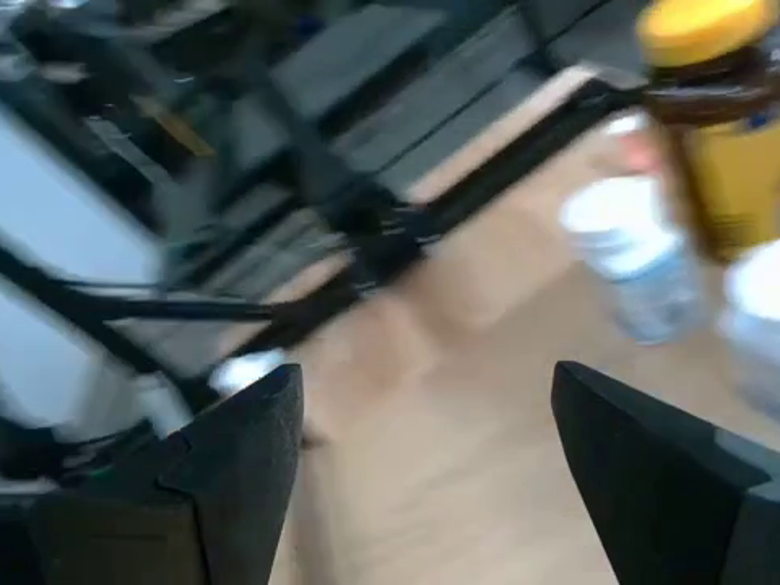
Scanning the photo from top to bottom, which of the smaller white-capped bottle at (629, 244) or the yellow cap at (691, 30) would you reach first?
The yellow cap.
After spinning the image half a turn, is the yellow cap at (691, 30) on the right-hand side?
No.
